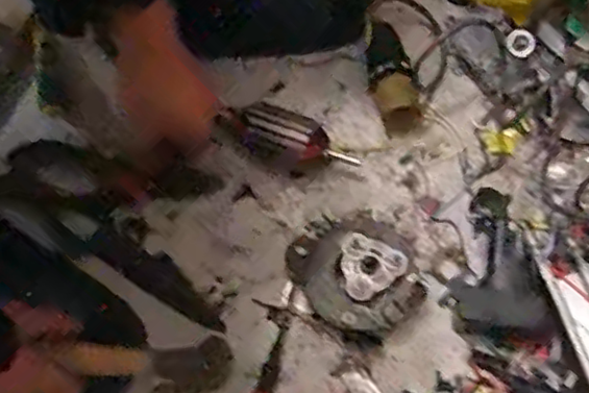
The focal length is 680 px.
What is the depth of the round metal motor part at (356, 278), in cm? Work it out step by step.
Edge pixels: (308, 225), (403, 321)
Physical size: about 12.1 cm
Size in the image = sqrt((403 - 308)^2 + (321 - 225)^2) = 135 px
Distance from the camera = focal length * physical size / size in the image = 680 * 12.1 / 135 = 60.9 cm
